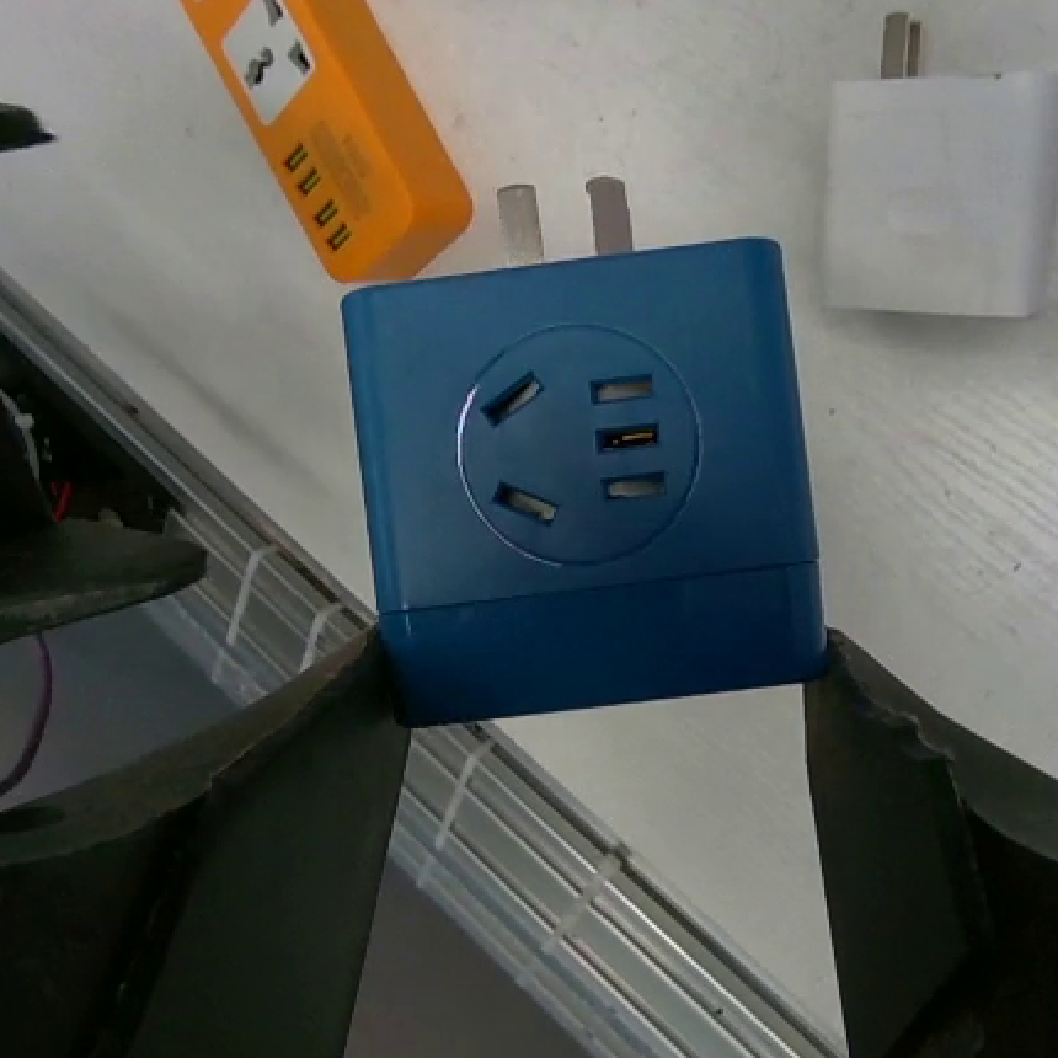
How broad is the blue cube socket located at column 584, row 436? I need it in centimetres. Roughly is fine. Write numbers in words.
six centimetres

The plug located at column 943, row 163 to the blue cube socket located at column 584, row 436, how far? I need it in centimetres. Roughly is fine. Write numbers in words.
fifteen centimetres

How far into the scene is the blue cube socket located at column 584, row 436, counting from the camera? I need it in centimetres. Roughly is fine. Write numbers in words.
twelve centimetres

Give the depth of the plug located at column 943, row 163 relative to the camera. I need it in centimetres. Roughly is fine. Write numbers in words.
twenty-three centimetres

